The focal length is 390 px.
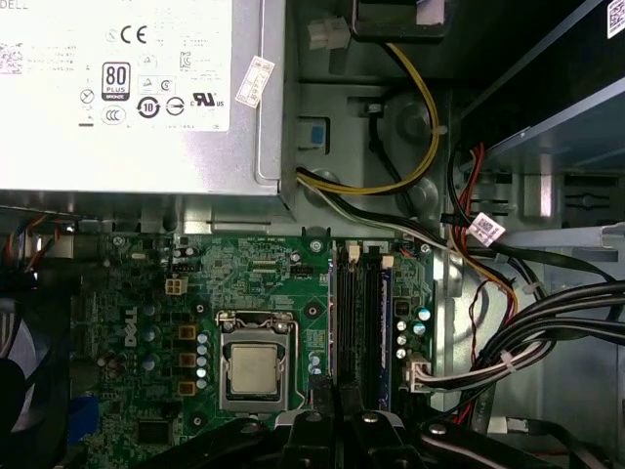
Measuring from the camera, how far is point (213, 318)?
0.842 feet

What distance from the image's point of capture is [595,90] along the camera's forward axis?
5.41 inches

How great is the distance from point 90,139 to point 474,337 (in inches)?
10.02

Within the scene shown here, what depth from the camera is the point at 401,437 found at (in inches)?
3.84

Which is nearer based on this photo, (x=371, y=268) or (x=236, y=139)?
(x=236, y=139)

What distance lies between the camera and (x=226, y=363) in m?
0.250

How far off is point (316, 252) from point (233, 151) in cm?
14.8

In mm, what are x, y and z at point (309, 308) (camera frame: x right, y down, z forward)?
(-1, 46, 257)

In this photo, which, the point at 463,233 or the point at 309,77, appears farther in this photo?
the point at 309,77

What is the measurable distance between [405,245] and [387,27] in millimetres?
155

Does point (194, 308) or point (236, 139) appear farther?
point (194, 308)

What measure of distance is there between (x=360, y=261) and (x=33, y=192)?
180 millimetres

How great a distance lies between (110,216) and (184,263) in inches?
2.08

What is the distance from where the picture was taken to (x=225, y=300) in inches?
10.12

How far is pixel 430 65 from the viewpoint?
0.233 meters

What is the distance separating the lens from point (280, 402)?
25.1 cm

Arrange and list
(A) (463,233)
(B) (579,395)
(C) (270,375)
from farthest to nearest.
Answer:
(B) (579,395)
(C) (270,375)
(A) (463,233)

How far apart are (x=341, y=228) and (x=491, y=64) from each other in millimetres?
133

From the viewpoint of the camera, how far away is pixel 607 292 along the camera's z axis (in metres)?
0.180

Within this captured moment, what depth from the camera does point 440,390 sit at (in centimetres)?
21.9

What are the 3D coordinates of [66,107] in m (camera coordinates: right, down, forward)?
(-0.075, -0.040, 0.118)

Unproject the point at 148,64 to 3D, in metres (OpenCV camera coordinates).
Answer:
(-0.050, -0.053, 0.118)

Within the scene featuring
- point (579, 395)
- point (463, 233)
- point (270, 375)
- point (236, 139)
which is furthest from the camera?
point (579, 395)
